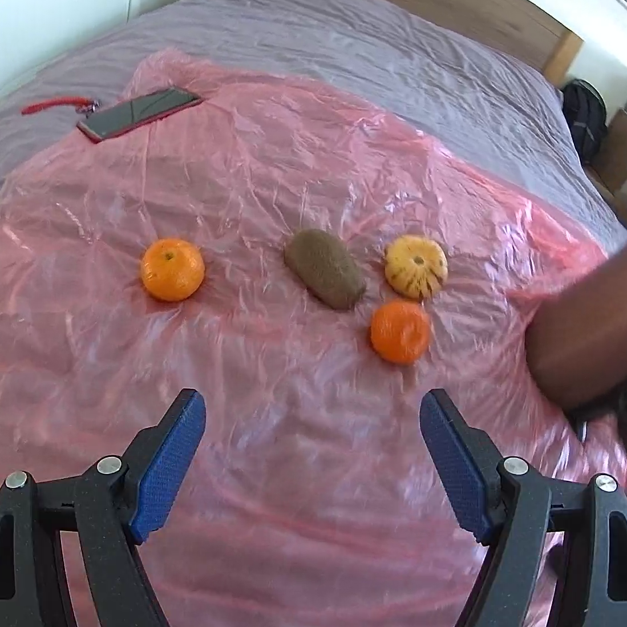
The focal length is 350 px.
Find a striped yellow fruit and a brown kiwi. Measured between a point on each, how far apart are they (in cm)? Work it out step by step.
Striped yellow fruit: pixel (416, 266), depth ≈ 27.4 cm
Brown kiwi: pixel (324, 269), depth ≈ 25.5 cm
Gap across the image ≈ 7.6 cm
Depth gap = 27.4 − 25.5 = 1.9 cm
Straight-line distance = √(gap across the image² + depth gap²) = √(7.6² + 1.9²) = 7.8 cm
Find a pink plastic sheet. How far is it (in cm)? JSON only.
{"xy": [251, 174], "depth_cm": 29.8}
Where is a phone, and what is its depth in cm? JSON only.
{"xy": [140, 114], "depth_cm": 35.3}
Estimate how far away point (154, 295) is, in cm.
22.4
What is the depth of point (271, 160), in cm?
31.4
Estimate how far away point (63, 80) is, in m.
0.36
